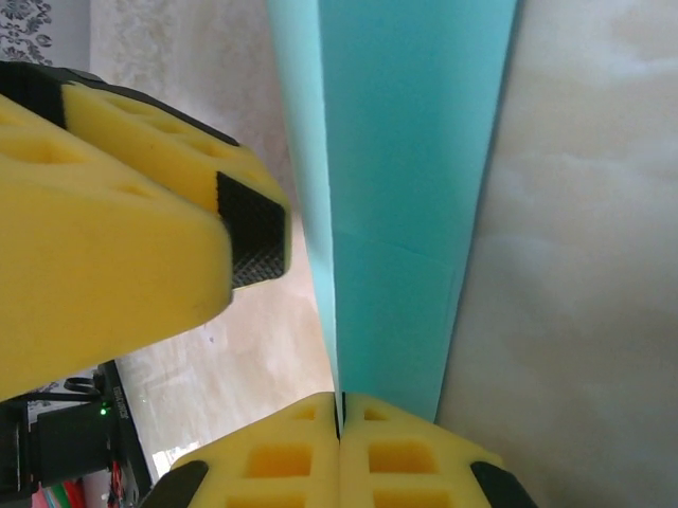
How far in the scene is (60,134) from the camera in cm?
6.3

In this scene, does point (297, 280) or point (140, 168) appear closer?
point (140, 168)

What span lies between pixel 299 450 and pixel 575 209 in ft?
0.20

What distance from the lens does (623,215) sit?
6.2 centimetres

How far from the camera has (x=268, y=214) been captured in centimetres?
7.8

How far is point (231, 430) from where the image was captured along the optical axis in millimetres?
186

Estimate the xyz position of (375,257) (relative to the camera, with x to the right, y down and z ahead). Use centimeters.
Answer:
(0.7, 0.0, 8.6)

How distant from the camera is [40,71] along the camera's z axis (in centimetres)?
9.4

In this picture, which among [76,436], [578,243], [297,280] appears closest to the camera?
[578,243]

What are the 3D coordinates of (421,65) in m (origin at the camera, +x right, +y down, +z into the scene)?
(0.015, -0.035, 0.076)

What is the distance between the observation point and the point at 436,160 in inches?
3.12

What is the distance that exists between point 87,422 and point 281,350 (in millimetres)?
321

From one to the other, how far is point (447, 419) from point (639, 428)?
1.45 inches

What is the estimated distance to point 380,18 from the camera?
75 millimetres

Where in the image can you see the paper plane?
(408,180)

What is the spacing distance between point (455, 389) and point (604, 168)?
5.1cm

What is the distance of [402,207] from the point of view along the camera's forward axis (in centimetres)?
8.2

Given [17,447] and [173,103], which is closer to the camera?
[173,103]
